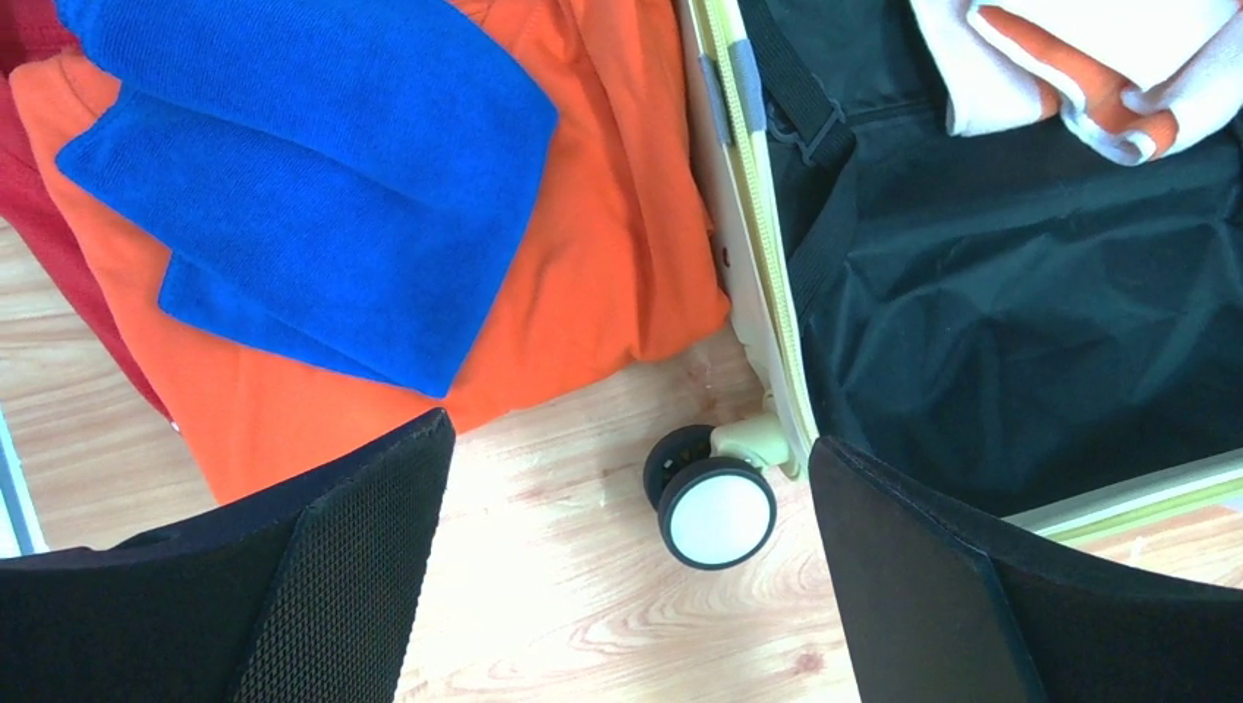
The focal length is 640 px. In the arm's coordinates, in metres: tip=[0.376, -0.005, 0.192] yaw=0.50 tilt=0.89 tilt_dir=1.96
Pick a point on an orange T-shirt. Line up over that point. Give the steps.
Orange T-shirt: pixel (610, 300)
Spot straight below the gripper: (588, 397)
Offset right in the image ≈ 0.008 m
Offset up in the image ≈ 0.047 m
Image right, in the arm's axes = (cos(yaw), sin(yaw)) = (cos(0.50), sin(0.50)) = (0.878, 0.479)
Image up, in the arm's axes = (-sin(yaw), cos(yaw)) = (-0.479, 0.878)
Move = offset right × image right + offset up × image up = 0.008 × (0.878, 0.479) + 0.047 × (-0.479, 0.878) = (-0.015, 0.045) m
New position = tip + move = (0.376, -0.005) + (-0.015, 0.045) = (0.361, 0.040) m
Length of the move = √((-0.015)² + 0.045²) = 0.047 m
Lined up already (within 0.02 m)? 0.047 ≥ 0.02, so no
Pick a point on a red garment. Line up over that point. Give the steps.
Red garment: pixel (37, 211)
Spot straight below the gripper: (588, 397)
Offset right in the image ≈ -0.241 m
Offset up in the image ≈ 0.079 m
Image right, in the arm's axes = (cos(yaw), sin(yaw)) = (cos(0.50), sin(0.50)) = (0.878, 0.479)
Image up, in the arm's axes = (-sin(yaw), cos(yaw)) = (-0.479, 0.878)
Move = offset right × image right + offset up × image up = -0.241 × (0.878, 0.479) + 0.079 × (-0.479, 0.878) = (-0.249, -0.046) m
New position = tip + move = (0.376, -0.005) + (-0.249, -0.046) = (0.127, -0.051) m
Length of the move = √((-0.249)² + (-0.046)²) = 0.253 m
Lined up already (within 0.02 m)? 0.253 ≥ 0.02, so no
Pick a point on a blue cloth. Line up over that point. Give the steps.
Blue cloth: pixel (317, 145)
Spot straight below the gripper: (588, 397)
Offset right in the image ≈ -0.108 m
Offset up in the image ≈ 0.098 m
Image right, in the arm's axes = (cos(yaw), sin(yaw)) = (cos(0.50), sin(0.50)) = (0.878, 0.479)
Image up, in the arm's axes = (-sin(yaw), cos(yaw)) = (-0.479, 0.878)
Move = offset right × image right + offset up × image up = -0.108 × (0.878, 0.479) + 0.098 × (-0.479, 0.878) = (-0.142, 0.034) m
New position = tip + move = (0.376, -0.005) + (-0.142, 0.034) = (0.234, 0.029) m
Length of the move = √((-0.142)² + 0.034²) = 0.146 m
Lined up already (within 0.02 m)? 0.146 ≥ 0.02, so no
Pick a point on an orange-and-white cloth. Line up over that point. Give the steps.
Orange-and-white cloth: pixel (1127, 66)
Spot straight below the gripper: (588, 397)
Offset right in the image ≈ 0.248 m
Offset up in the image ≈ 0.162 m
Image right, in the arm's axes = (cos(yaw), sin(yaw)) = (cos(0.50), sin(0.50)) = (0.878, 0.479)
Image up, in the arm's axes = (-sin(yaw), cos(yaw)) = (-0.479, 0.878)
Move = offset right × image right + offset up × image up = 0.248 × (0.878, 0.479) + 0.162 × (-0.479, 0.878) = (0.140, 0.261) m
New position = tip + move = (0.376, -0.005) + (0.140, 0.261) = (0.516, 0.256) m
Length of the move = √(0.140² + 0.261²) = 0.296 m
Lined up already (within 0.02 m)? 0.296 ≥ 0.02, so no
